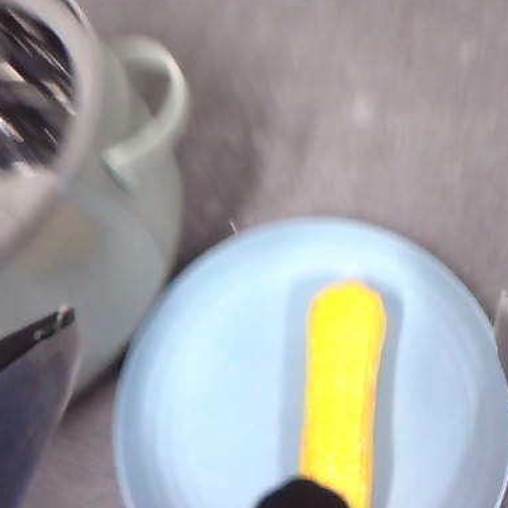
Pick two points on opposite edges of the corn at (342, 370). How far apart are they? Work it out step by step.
Physical size ≈ 9.9 cm
Edge pixels: (332, 489), (350, 282)
Size in pixels = √((350 − 332)² + (489 − 282)²) = 208 px
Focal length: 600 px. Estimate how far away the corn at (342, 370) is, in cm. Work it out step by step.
Distance = focal length × physical size / size in pixels = 600 × 9.9 / 208 = 28.6 cm
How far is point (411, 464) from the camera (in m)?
0.300
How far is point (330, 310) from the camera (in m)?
0.309
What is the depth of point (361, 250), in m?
0.352
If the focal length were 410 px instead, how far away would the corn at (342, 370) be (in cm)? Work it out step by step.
Distance = focal length × physical size / size in pixels = 410 × 9.9 / 208 = 19.5 cm
